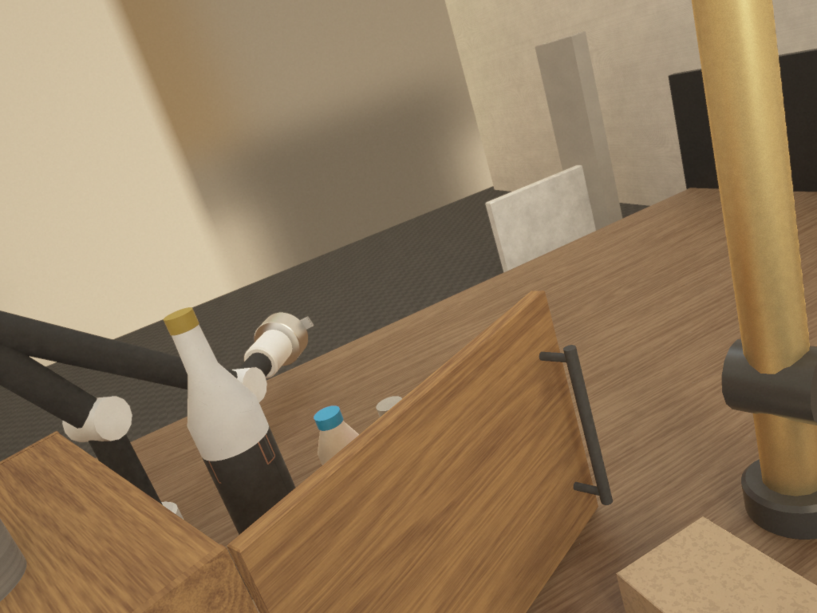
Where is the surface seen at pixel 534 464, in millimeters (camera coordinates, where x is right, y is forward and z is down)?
(110, 561, 138)

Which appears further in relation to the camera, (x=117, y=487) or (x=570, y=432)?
(x=570, y=432)

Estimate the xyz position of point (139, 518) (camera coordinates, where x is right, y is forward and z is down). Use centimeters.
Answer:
(-17.4, 41.5, 13.7)

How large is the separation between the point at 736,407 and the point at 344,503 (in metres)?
0.348

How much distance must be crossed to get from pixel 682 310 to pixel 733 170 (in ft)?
1.885

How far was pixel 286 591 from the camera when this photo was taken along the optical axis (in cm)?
37.2

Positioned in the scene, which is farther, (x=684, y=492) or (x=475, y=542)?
(x=684, y=492)

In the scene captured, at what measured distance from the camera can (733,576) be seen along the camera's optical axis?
0.465m

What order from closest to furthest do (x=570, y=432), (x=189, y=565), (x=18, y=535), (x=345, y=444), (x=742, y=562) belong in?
1. (x=189, y=565)
2. (x=18, y=535)
3. (x=742, y=562)
4. (x=570, y=432)
5. (x=345, y=444)

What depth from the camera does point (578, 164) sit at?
3.200 m

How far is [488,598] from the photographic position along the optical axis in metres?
0.514

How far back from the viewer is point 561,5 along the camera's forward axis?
3.687 m

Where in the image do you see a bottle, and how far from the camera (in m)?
[229,429], 0.651 m

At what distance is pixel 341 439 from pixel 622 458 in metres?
0.311

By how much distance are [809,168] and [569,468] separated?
1032 millimetres

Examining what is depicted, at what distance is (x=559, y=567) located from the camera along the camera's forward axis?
0.593 meters

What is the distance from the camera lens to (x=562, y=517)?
596mm

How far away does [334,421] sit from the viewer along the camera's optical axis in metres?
0.698
